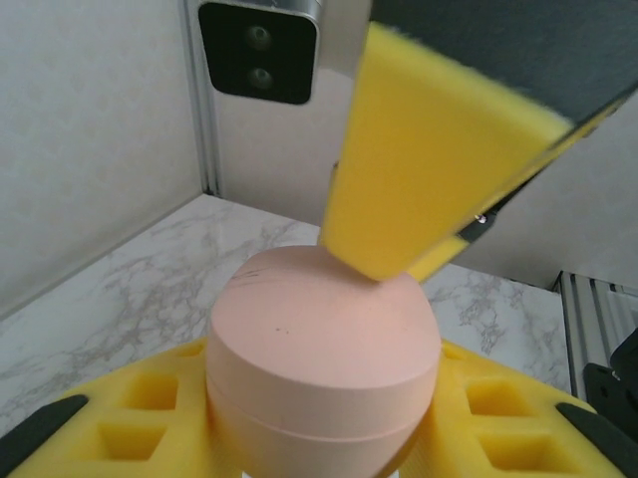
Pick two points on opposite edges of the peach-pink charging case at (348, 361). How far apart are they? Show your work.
Real size ≈ 3.7 cm
Endpoints: (206, 361), (438, 361)
Size in pixels = 438 − 206 = 232 px
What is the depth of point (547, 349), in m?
0.520
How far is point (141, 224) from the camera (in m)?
0.738
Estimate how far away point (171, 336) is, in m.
0.511
